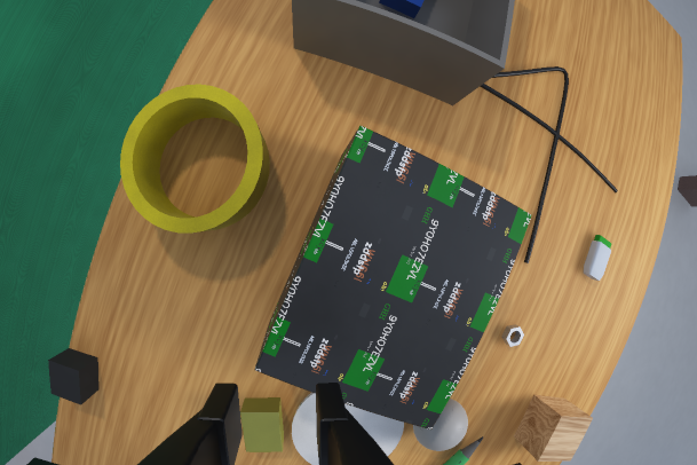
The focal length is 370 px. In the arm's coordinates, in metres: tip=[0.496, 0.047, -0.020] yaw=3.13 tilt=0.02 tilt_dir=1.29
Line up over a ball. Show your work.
Ball: at (444, 428)
Going straight down, the gripper lands at: (283, 364)
Error right in the image ≈ 0.112 m
Error up in the image ≈ -0.081 m
Image right, in the arm's axes = (cos(yaw), sin(yaw)) = (cos(3.13), sin(3.13)) = (-1.000, 0.012)
Image up, in the arm's axes = (-sin(yaw), cos(yaw)) = (-0.012, -1.000)
Move = error right × image right + error up × image up = 0.112 × (-1.000, 0.012) + (-0.081) × (-0.012, -1.000) = (-0.111, 0.082) m
Target = tip + move = (0.496, 0.047) + (-0.111, 0.082) = (0.385, 0.129) m
Length of the move = √((-0.111)² + 0.082²) = 0.138 m
Lined up before moving (within 0.02 m)? 0.138 ≥ 0.02, so no
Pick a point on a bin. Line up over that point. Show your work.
Bin: at (402, 41)
Going straight down, the gripper lands at: (283, 364)
Error right in the image ≈ 0.073 m
Error up in the image ≈ 0.182 m
Image right, in the arm's axes = (cos(yaw), sin(yaw)) = (cos(3.13), sin(3.13)) = (-1.000, 0.012)
Image up, in the arm's axes = (-sin(yaw), cos(yaw)) = (-0.012, -1.000)
Move = error right × image right + error up × image up = 0.073 × (-1.000, 0.012) + 0.182 × (-0.012, -1.000) = (-0.075, -0.181) m
Target = tip + move = (0.496, 0.047) + (-0.075, -0.181) = (0.421, -0.134) m
Length of the move = √((-0.075)² + (-0.181)²) = 0.196 m
Lined up before moving (within 0.02 m)? 0.196 ≥ 0.02, so no
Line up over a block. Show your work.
Block: at (262, 424)
Going straight down, the gripper lands at: (283, 364)
Error right in the image ≈ -0.022 m
Error up in the image ≈ -0.077 m
Image right, in the arm's axes = (cos(yaw), sin(yaw)) = (cos(3.13), sin(3.13)) = (-1.000, 0.012)
Image up, in the arm's axes = (-sin(yaw), cos(yaw)) = (-0.012, -1.000)
Move = error right × image right + error up × image up = -0.022 × (-1.000, 0.012) + (-0.077) × (-0.012, -1.000) = (0.023, 0.077) m
Target = tip + move = (0.496, 0.047) + (0.023, 0.077) = (0.519, 0.124) m
Length of the move = √(0.023² + 0.077²) = 0.080 m
Lined up before moving (within 0.02 m)? 0.080 ≥ 0.02, so no
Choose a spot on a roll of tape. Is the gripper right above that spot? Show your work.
Roll of tape: at (153, 143)
Going straight down, the gripper lands at: (283, 364)
Error right in the image ≈ -0.094 m
Error up in the image ≈ 0.129 m
Image right, in the arm's axes = (cos(yaw), sin(yaw)) = (cos(3.13), sin(3.13)) = (-1.000, 0.012)
Image up, in the arm's axes = (-sin(yaw), cos(yaw)) = (-0.012, -1.000)
Move = error right × image right + error up × image up = -0.094 × (-1.000, 0.012) + 0.129 × (-0.012, -1.000) = (0.092, -0.130) m
Target = tip + move = (0.496, 0.047) + (0.092, -0.130) = (0.588, -0.083) m
Length of the move = √(0.092² + (-0.130)²) = 0.159 m
Lined up (within 0.02 m)? 0.159 ≥ 0.02, so no
